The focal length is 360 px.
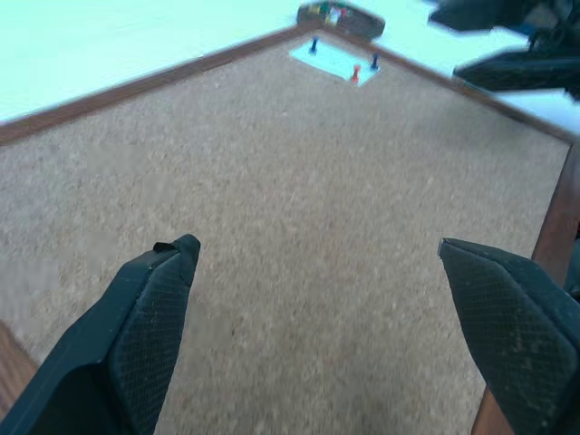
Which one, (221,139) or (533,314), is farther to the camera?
(221,139)

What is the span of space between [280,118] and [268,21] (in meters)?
0.225

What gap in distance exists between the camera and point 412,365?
0.144 metres

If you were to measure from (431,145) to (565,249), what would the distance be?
0.105 metres

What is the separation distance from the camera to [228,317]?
14.6 cm

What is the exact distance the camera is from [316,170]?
0.711ft

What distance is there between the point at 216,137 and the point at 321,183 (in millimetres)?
73

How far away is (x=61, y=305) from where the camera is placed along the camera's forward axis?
139mm

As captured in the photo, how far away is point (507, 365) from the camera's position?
7.3cm

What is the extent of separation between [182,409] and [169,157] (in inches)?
5.33

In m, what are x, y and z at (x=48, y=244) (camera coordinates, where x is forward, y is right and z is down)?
(0.155, -0.106, 0.011)

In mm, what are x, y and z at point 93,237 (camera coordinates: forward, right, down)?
(161, -89, 8)

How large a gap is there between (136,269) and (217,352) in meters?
0.071

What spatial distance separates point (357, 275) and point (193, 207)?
0.089 meters

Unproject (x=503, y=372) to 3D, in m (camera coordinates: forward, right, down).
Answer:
(0.074, 0.044, 0.032)

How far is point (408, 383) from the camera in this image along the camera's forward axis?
13.9 cm

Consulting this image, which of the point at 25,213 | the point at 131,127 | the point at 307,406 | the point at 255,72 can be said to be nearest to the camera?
the point at 307,406

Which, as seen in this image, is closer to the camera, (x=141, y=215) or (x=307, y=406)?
(x=307, y=406)

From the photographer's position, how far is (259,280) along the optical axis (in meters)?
0.160

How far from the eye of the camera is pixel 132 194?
7.16 inches

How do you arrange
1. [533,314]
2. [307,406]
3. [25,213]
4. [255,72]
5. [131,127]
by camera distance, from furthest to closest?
[255,72], [131,127], [25,213], [307,406], [533,314]

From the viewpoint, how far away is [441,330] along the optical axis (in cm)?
15.7

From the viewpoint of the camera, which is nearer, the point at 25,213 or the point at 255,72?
the point at 25,213
